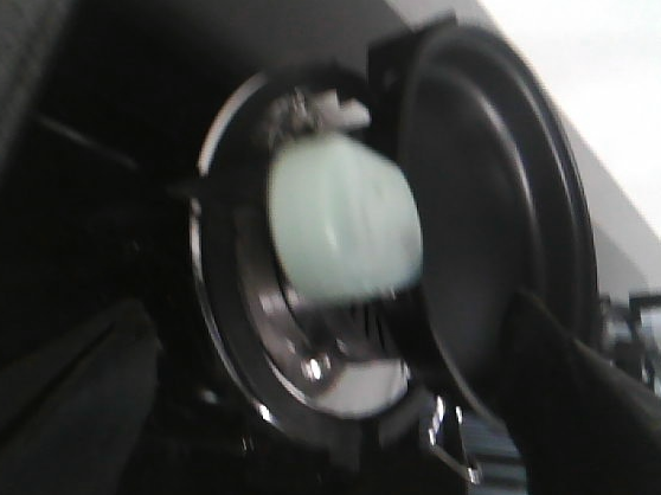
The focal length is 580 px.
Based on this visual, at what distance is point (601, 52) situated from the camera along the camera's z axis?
50.9 centimetres

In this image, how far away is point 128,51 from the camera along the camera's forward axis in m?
0.207

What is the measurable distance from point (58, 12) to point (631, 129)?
596 mm

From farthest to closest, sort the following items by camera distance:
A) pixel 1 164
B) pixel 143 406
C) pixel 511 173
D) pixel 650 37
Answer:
pixel 650 37 > pixel 511 173 > pixel 1 164 > pixel 143 406

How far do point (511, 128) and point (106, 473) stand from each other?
23.8cm

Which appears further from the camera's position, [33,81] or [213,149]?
[213,149]

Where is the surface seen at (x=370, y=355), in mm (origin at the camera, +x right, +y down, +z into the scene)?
(16, 44, 237)

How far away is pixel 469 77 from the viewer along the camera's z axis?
0.256 m

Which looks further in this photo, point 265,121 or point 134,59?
point 265,121

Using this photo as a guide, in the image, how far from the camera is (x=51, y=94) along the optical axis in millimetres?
184

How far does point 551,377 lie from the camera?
9.4cm

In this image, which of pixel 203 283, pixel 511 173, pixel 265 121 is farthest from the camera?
pixel 511 173

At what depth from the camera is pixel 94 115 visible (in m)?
0.193

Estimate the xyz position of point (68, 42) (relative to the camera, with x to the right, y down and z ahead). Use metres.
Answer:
(-0.086, -0.067, 0.190)

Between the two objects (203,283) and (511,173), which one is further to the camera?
(511,173)

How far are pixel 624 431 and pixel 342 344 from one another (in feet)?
0.524

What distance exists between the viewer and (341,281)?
0.401 ft

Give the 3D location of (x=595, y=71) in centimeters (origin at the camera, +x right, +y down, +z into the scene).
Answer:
(24.8, -16.5, 53.4)

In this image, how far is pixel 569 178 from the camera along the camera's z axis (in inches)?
11.22

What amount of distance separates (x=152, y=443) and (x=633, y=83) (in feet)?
1.768

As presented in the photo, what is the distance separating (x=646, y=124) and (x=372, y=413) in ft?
1.663

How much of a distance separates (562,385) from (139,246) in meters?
0.149

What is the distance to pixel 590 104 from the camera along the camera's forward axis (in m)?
0.584
